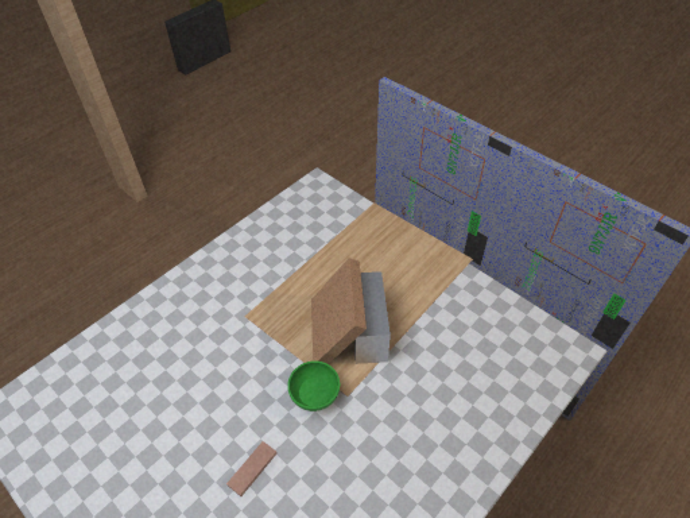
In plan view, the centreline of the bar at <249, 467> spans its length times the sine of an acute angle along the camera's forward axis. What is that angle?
53 degrees

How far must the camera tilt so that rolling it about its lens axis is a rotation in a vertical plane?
50 degrees

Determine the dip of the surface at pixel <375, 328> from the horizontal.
2 degrees

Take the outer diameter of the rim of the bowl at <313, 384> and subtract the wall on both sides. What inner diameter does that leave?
7.9 centimeters

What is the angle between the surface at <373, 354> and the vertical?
0 degrees

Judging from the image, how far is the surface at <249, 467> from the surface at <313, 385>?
16.6 centimeters

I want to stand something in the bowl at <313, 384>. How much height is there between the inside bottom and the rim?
2.8 centimeters

